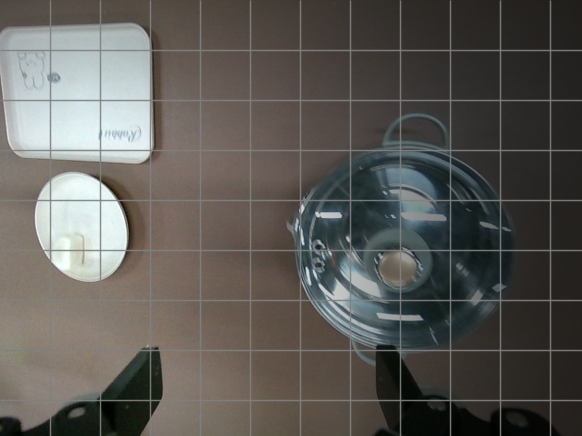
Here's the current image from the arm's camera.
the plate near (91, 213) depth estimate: 66.5 centimetres
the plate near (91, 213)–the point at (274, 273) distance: 35.8 centimetres
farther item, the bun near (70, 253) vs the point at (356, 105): the bun near (70, 253)
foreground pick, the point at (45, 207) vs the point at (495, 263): the point at (495, 263)
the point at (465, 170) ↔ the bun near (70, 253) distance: 67.4 centimetres
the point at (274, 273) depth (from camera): 59.9 centimetres
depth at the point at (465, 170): 37.7 centimetres
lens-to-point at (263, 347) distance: 62.6 centimetres
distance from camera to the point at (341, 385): 60.2 centimetres
